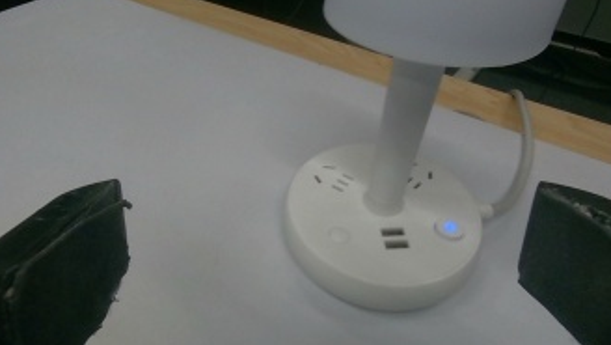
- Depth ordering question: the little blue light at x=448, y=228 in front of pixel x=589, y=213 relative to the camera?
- no
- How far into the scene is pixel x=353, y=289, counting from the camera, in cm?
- roughly 21.2 cm
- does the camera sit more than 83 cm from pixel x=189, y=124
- no
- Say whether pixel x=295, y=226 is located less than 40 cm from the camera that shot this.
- yes
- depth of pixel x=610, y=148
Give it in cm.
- roughly 38.0 cm
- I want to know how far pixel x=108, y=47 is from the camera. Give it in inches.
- roughly 16.7 in
